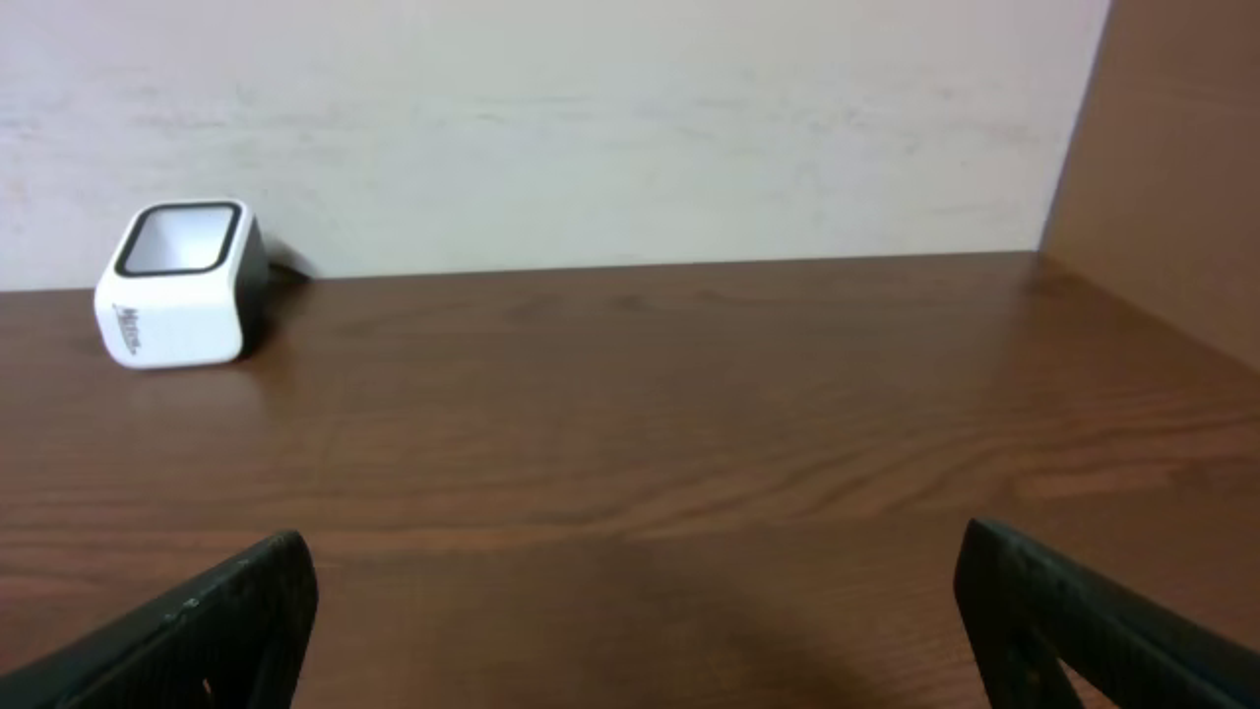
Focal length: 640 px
camera-to-scanner at pixel column 180, row 286 distance (centimetres): 41.5
depth to the brown side panel at pixel column 1172, row 158 (centimetres): 50.8
the scanner at pixel column 180, row 286 width, estimated (centimetres): 12.5
